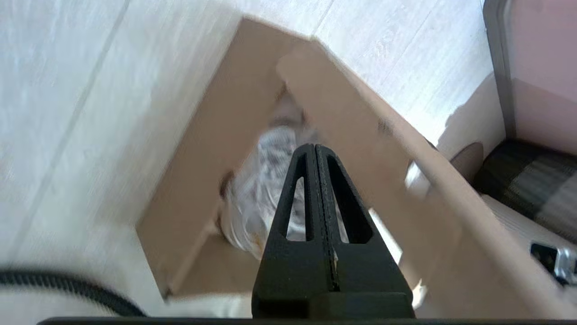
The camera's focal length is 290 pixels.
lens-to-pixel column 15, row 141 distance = 27.1cm.
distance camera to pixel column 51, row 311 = 38.3cm.
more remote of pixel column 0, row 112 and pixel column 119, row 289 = Pixel column 119, row 289.
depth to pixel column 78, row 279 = 38.0cm.
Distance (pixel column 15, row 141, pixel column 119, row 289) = 26.5cm.
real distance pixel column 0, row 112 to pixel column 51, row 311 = 27.8cm.
